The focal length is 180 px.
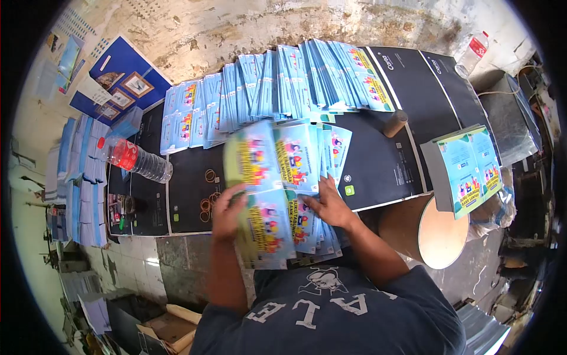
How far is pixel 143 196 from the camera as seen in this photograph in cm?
58.1

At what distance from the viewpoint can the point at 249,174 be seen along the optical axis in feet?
1.294

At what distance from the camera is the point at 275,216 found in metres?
0.378

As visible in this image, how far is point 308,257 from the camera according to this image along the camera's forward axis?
44.0 cm

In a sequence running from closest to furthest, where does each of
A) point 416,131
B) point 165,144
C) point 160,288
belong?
1. point 416,131
2. point 165,144
3. point 160,288

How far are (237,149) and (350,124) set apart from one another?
1.101ft

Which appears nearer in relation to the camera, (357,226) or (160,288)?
(357,226)

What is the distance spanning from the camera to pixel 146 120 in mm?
655

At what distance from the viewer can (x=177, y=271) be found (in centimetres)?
131.7

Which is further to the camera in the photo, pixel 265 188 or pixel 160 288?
pixel 160 288

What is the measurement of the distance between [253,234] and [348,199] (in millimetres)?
259

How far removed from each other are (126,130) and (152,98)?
0.644 feet

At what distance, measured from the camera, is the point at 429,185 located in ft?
1.420

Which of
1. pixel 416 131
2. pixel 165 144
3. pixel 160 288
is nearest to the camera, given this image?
pixel 416 131

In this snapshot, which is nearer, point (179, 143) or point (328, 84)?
point (328, 84)

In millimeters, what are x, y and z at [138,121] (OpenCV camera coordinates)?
(-741, -287, 641)

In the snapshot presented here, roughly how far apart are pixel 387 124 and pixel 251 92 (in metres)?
0.424

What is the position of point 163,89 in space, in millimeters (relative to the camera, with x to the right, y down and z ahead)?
(-543, -391, 580)

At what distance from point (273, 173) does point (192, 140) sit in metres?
0.360

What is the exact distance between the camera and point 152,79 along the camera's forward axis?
520 millimetres

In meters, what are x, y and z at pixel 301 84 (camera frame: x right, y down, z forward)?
(0.041, -0.294, 0.510)

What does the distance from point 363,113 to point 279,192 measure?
1.216 feet

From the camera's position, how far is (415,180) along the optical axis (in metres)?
0.443
